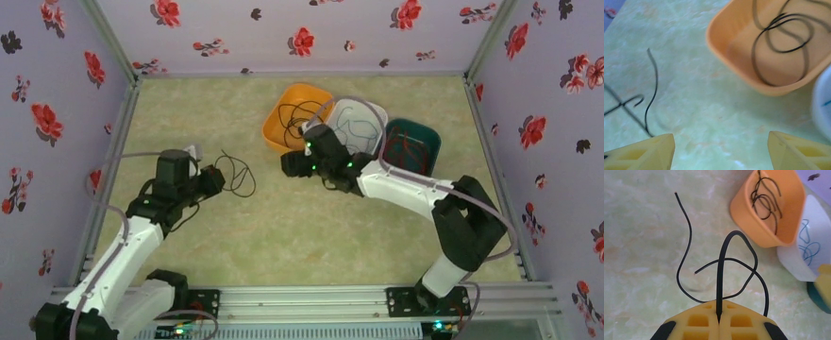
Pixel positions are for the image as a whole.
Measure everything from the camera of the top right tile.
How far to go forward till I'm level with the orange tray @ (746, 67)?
15.8 cm
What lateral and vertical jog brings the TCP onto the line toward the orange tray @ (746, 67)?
4.5 cm right / 0.1 cm up
